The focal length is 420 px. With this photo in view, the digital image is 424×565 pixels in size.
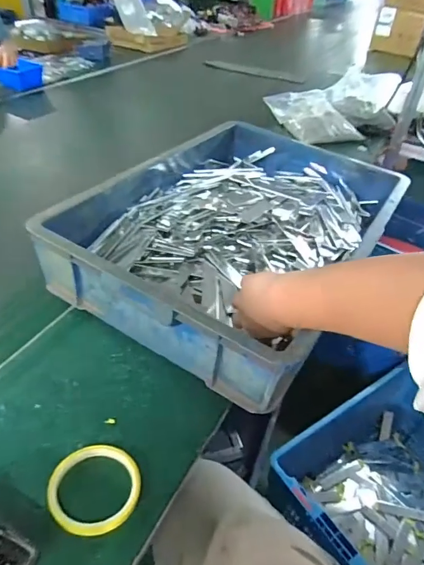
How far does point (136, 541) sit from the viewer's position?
0.414m

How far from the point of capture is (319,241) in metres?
0.757

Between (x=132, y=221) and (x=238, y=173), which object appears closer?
(x=132, y=221)

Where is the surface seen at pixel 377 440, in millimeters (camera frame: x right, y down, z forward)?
(504, 481, 1272)

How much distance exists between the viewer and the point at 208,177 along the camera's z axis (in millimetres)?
829

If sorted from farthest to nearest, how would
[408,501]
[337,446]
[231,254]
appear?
[337,446]
[408,501]
[231,254]

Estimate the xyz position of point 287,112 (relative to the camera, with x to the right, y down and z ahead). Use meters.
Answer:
(0.254, -0.571, 1.401)

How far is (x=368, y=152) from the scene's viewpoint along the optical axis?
50.09 inches

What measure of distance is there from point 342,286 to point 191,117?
198.0 centimetres

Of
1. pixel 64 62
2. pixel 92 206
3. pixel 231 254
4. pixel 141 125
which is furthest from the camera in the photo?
pixel 141 125

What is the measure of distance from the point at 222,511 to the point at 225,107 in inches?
76.87

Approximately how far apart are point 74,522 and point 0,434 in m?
0.145

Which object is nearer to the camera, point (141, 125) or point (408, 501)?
point (408, 501)

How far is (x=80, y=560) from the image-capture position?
0.395 m

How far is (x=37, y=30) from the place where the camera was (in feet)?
7.056

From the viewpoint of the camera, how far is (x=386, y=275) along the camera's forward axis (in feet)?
1.316

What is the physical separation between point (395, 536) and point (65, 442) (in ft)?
3.243

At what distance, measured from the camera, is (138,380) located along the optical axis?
55.2 cm

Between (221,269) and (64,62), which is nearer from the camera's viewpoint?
(221,269)

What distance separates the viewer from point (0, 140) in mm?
1267

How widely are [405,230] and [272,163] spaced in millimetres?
913

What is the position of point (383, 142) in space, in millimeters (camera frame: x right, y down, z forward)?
(604, -492, 1471)

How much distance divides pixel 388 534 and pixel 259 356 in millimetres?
936
